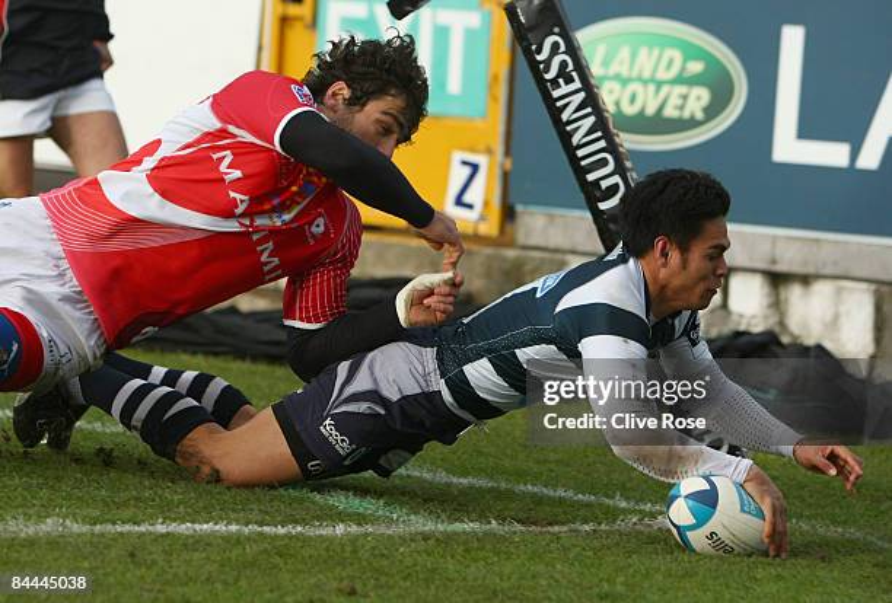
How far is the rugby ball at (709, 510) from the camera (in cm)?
989.1
